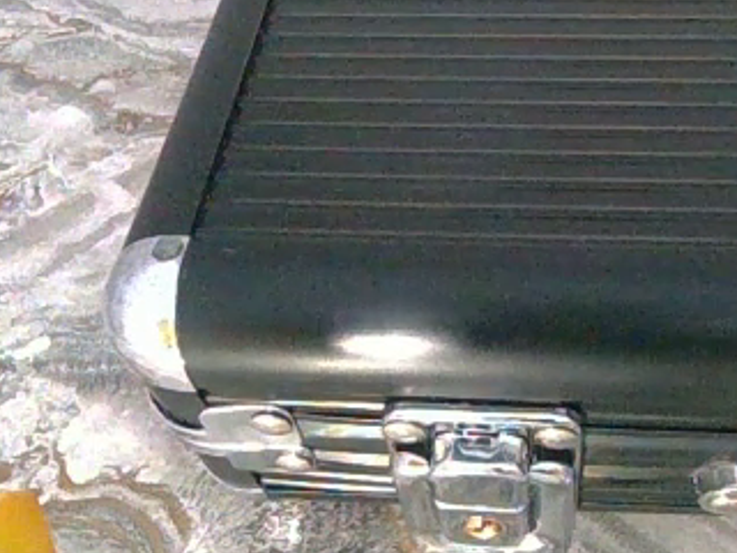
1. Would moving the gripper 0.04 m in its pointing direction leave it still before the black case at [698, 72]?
yes
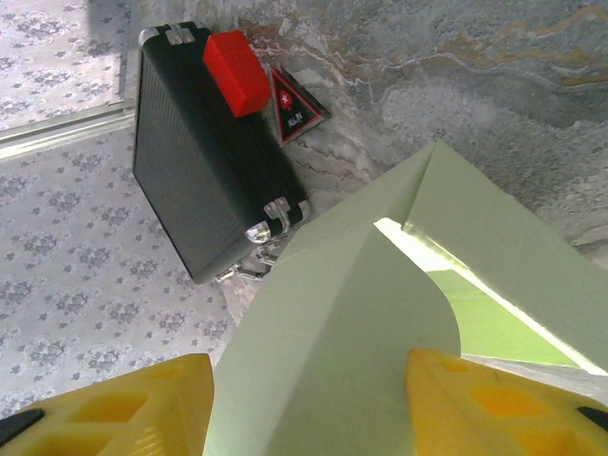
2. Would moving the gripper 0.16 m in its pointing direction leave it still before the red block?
yes
